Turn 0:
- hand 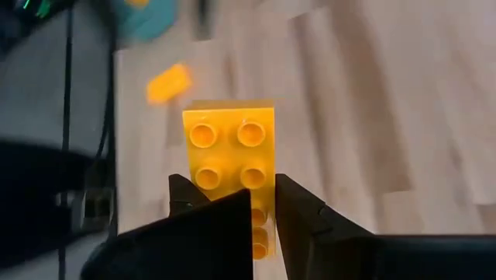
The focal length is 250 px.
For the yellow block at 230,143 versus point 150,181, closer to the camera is the yellow block at 230,143.
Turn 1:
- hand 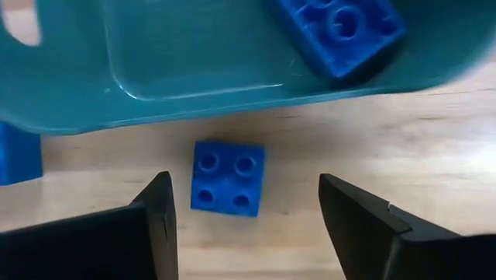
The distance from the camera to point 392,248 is 60 mm.
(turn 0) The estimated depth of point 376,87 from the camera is 271 mm.
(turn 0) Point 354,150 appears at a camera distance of 271 mm.
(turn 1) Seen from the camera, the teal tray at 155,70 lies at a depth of 134 mm.
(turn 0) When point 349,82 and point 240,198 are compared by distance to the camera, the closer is point 240,198.
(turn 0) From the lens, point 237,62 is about 346 mm away.
